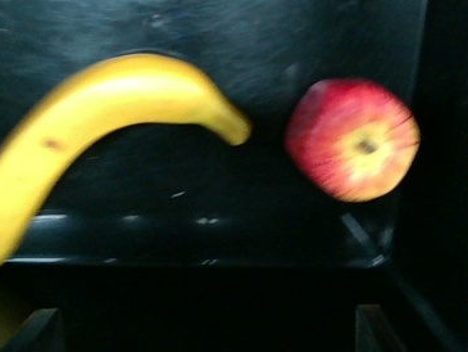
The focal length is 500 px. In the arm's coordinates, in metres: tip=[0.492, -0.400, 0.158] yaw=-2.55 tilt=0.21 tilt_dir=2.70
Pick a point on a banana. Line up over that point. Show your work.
Banana: pixel (130, 89)
Spot straight below the gripper: (199, 160)
Error right in the picture ≈ -0.035 m
Error up in the picture ≈ 0.055 m
Picture right, in the arm's axes = (cos(yaw), sin(yaw)) = (cos(-2.55), sin(-2.55)) = (-0.830, -0.558)
Picture up, in the arm's axes = (-sin(yaw), cos(yaw)) = (0.558, -0.830)
Move = error right × picture right + error up × picture up = -0.035 × (-0.830, -0.558) + 0.055 × (0.558, -0.830) = (0.060, -0.026) m
Target = tip + move = (0.492, -0.400) + (0.060, -0.026) = (0.552, -0.426) m
Distance to move = √(0.060² + (-0.026)²) = 0.065 m
Lined up already (within 0.02 m)? 0.065 ≥ 0.02, so no
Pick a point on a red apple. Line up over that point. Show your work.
Red apple: pixel (351, 136)
Spot straight below the gripper: (199, 160)
Error right in the picture ≈ 0.081 m
Error up in the picture ≈ 0.029 m
Picture right, in the arm's axes = (cos(yaw), sin(yaw)) = (cos(-2.55), sin(-2.55)) = (-0.830, -0.558)
Picture up, in the arm's axes = (-sin(yaw), cos(yaw)) = (0.558, -0.830)
Move = error right × picture right + error up × picture up = 0.081 × (-0.830, -0.558) + 0.029 × (0.558, -0.830) = (-0.051, -0.069) m
Target = tip + move = (0.492, -0.400) + (-0.051, -0.069) = (0.441, -0.469) m
Distance to move = √((-0.051)² + (-0.069)²) = 0.086 m
Lined up already (within 0.02 m)? 0.086 ≥ 0.02, so no
